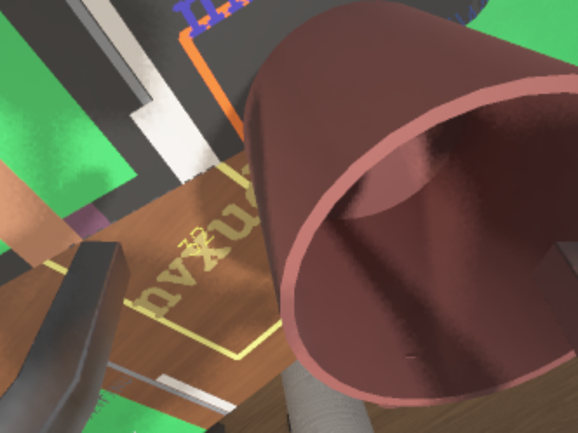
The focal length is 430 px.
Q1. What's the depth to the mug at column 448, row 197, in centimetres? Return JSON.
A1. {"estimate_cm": 17.7}

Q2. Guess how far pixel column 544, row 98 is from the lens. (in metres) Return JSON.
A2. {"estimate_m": 0.122}

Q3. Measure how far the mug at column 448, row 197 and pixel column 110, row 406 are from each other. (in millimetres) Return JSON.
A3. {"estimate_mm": 214}

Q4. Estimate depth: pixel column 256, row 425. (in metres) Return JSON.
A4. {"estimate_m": 1.669}

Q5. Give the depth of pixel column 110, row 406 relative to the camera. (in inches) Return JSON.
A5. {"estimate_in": 9.6}

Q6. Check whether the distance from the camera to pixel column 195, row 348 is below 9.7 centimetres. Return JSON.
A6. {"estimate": false}

